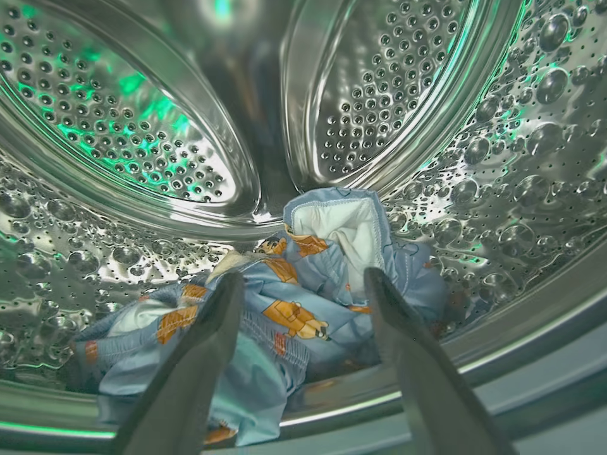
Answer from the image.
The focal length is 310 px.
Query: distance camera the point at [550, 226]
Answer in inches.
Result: 8.4 inches
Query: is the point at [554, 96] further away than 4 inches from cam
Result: Yes
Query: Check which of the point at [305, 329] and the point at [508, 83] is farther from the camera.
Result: The point at [508, 83]
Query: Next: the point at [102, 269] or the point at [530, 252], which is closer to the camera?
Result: The point at [530, 252]
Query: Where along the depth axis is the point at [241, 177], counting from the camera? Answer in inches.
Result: 14.7 inches
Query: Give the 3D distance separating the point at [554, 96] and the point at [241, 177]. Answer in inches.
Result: 11.8 inches
